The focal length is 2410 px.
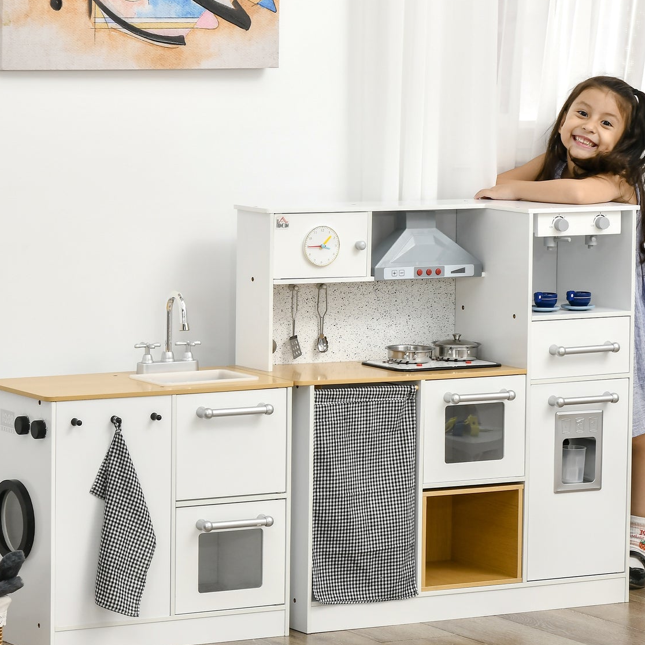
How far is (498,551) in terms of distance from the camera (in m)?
6.29

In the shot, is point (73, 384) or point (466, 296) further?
point (466, 296)

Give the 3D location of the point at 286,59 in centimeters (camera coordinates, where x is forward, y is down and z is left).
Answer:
(641, -70, 9)

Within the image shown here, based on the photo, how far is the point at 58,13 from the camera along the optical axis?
5.87m

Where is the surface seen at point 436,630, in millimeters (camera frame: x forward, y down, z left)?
(5863, 749, -277)

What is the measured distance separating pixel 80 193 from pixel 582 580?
65.0 inches

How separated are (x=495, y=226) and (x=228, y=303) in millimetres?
740

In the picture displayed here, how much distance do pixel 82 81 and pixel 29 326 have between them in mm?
626

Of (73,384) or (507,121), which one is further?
(507,121)

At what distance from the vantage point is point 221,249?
637 centimetres

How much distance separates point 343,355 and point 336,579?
88 centimetres

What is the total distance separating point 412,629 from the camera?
19.3 ft

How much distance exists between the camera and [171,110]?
244 inches

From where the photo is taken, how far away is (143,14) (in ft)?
19.8

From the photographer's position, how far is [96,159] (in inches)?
239

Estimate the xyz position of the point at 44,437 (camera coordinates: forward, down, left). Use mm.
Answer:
(5273, 252, 606)

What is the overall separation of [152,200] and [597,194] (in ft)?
3.82

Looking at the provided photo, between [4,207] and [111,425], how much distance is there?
81cm

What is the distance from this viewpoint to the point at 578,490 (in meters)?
6.28

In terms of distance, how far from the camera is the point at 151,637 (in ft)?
18.0

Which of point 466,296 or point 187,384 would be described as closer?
point 187,384
